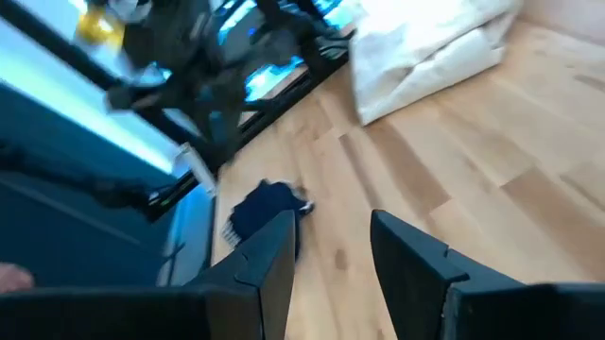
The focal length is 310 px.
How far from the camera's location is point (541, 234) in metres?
0.267

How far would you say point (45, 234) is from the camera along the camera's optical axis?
2.110 m

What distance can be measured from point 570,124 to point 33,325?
1.329 feet

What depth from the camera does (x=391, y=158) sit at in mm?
435

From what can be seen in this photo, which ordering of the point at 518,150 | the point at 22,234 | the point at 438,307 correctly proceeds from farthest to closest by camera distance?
the point at 22,234
the point at 518,150
the point at 438,307

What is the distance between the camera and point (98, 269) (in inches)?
88.14

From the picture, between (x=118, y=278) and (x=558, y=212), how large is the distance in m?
2.735

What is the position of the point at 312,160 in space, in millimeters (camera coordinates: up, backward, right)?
(21, -555, 10)

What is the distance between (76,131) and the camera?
8.831 ft

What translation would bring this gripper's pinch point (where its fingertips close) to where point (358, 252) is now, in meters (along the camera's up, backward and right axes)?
(-0.081, -0.269, 0.054)

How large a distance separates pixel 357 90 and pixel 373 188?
0.201 metres

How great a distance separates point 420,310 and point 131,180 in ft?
3.085

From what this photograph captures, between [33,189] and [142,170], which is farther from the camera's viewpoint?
[142,170]

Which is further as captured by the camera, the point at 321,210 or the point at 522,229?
the point at 321,210

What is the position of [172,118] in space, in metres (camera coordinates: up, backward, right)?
(0.124, -0.710, -0.311)

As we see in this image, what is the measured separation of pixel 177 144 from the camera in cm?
74.6

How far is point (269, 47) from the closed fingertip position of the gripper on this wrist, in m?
0.210

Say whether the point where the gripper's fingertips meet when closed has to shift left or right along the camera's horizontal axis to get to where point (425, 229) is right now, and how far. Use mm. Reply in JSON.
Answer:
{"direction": "right", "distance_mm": 121}

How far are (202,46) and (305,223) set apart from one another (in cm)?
29.0

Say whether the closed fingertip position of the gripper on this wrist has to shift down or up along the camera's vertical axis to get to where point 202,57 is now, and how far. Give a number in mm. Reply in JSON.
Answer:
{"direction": "up", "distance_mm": 120}

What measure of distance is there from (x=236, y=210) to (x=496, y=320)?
1.651 feet

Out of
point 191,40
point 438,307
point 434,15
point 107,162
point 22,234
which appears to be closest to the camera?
point 438,307

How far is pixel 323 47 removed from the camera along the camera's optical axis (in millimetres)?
678

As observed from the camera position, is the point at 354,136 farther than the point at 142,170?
No

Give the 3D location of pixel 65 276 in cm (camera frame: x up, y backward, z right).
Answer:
(-71.4, -207.4, -164.6)

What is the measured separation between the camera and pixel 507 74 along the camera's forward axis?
38.9cm

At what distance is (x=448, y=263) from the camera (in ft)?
0.218
